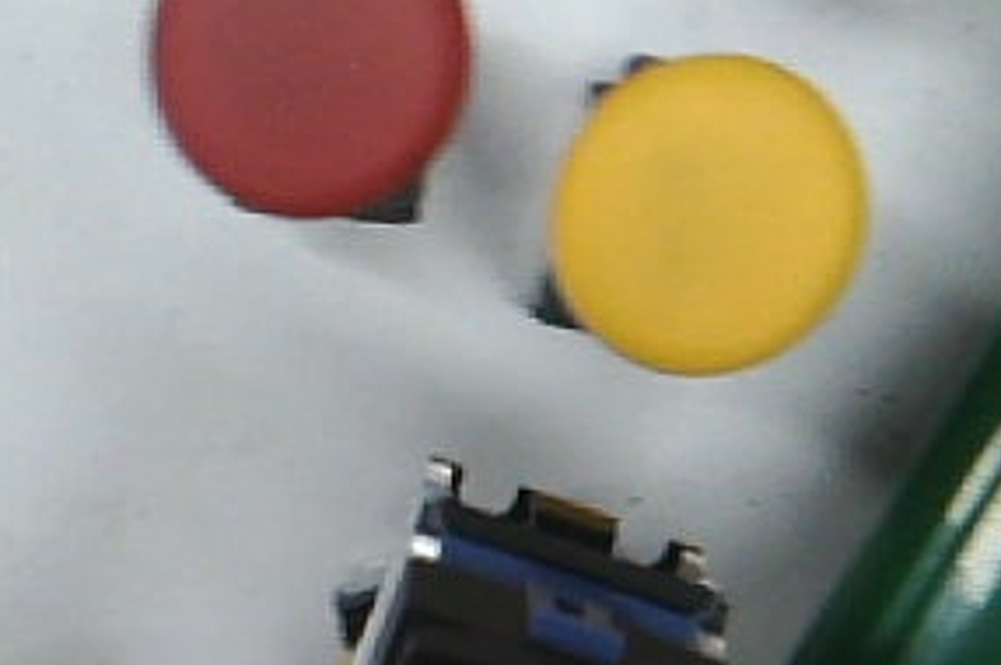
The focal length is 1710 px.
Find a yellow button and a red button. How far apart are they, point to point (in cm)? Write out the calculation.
Yellow button: at (708, 232), depth ≈ 20.5 cm
Red button: at (309, 40), depth ≈ 20.2 cm
Difference in the image plane ≈ 5.2 cm
Depth difference = 20.5 - 20.2 = 0.3 cm
Distance = √(difference in the image plane² + depth difference²) = √(5.2² + 0.3²) = 5.2 cm
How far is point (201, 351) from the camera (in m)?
0.282
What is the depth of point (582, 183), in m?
0.205
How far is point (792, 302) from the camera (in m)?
0.207
